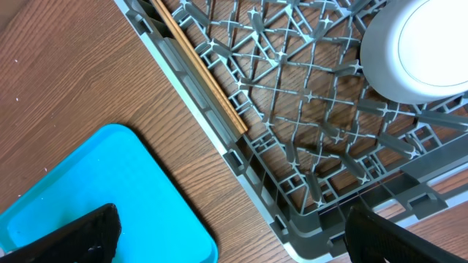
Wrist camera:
[request] Under 70 centimetres from my fingertips to the grey dish rack @ (x=395, y=182)? Return a boolean.
[reply] True
